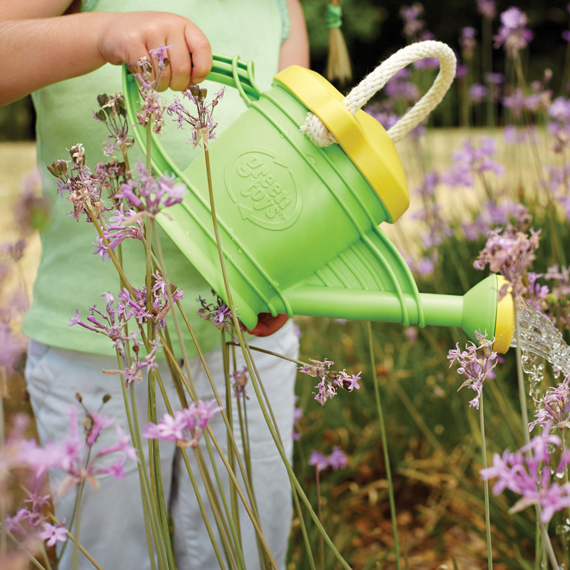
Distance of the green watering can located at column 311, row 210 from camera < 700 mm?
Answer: yes
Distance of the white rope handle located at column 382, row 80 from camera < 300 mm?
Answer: no
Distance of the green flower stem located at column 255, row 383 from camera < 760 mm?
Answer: yes
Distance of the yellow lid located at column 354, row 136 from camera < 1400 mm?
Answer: yes
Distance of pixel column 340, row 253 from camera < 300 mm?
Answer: no
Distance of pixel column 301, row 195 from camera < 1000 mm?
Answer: yes
